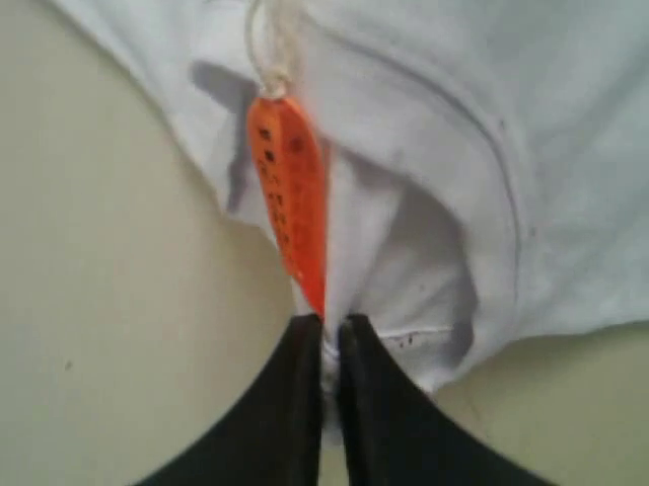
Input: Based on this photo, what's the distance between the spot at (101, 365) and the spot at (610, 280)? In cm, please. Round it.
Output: Straight line: 28 cm.
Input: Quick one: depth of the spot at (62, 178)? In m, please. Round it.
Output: Looks like 0.27 m.
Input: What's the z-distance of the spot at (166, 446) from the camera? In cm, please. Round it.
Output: About 31 cm.
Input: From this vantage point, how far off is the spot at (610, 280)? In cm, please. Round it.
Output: About 19 cm from the camera.
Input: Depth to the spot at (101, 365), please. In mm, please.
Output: The spot at (101, 365) sits about 309 mm away.
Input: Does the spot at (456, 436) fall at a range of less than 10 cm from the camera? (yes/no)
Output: Yes
